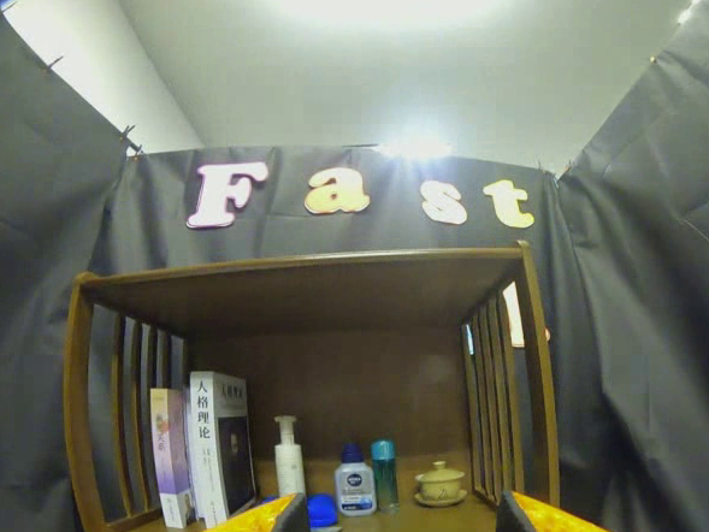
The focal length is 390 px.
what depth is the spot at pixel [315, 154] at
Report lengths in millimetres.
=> 1861 mm
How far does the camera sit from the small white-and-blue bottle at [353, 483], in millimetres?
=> 504 mm
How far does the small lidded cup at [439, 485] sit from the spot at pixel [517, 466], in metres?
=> 0.178 m
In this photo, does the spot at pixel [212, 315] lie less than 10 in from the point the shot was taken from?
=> no
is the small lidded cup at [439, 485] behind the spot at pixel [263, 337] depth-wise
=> no
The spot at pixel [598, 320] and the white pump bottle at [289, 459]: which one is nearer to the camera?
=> the white pump bottle at [289, 459]
